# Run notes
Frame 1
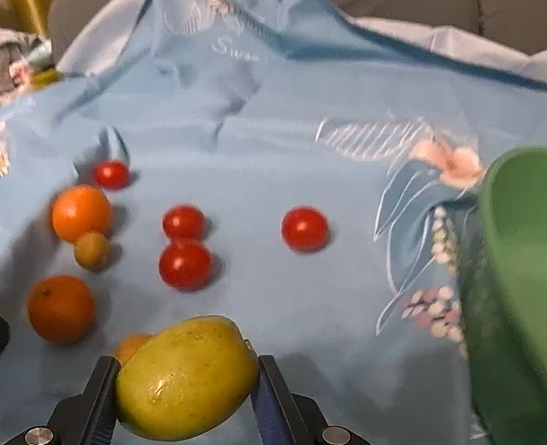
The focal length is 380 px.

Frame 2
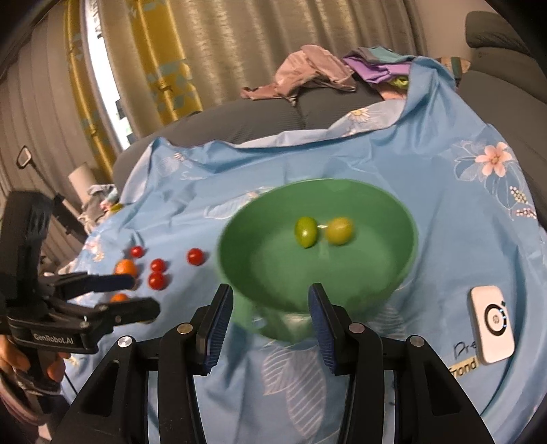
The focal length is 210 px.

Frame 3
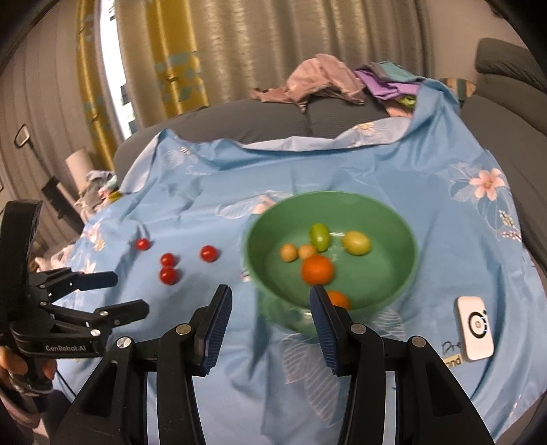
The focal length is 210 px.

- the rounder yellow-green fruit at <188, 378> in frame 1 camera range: 0.090m.
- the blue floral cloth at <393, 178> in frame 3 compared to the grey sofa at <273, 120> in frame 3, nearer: The blue floral cloth.
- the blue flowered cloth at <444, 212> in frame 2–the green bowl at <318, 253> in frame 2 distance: 0.233m.
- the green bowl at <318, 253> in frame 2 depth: 0.278m.
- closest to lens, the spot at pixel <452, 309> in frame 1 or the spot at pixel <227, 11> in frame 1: The spot at pixel <452, 309> in frame 1.
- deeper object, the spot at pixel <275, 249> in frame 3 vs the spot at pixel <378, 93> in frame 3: The spot at pixel <378, 93> in frame 3.
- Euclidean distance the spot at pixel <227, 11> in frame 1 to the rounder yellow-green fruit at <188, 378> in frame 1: 0.571m.
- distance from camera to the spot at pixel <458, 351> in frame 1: 0.147m.
